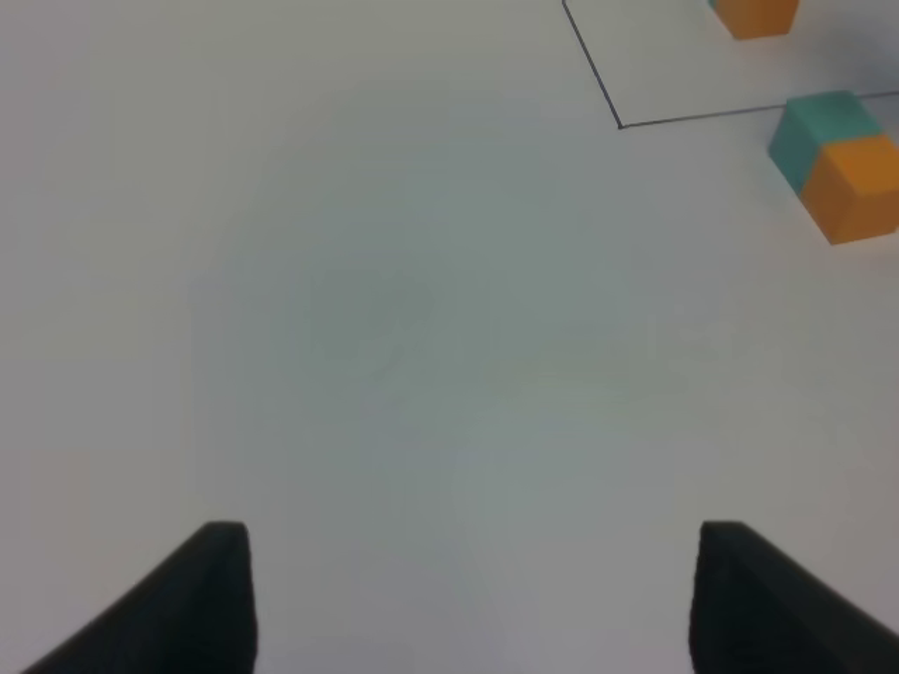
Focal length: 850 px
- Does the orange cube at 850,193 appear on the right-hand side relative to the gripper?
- Yes.
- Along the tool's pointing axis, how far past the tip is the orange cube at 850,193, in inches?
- 13.8 inches.
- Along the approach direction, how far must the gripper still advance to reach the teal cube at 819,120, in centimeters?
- 39.6 centimeters.
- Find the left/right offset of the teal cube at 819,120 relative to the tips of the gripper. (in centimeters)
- Right 20.5 centimeters.
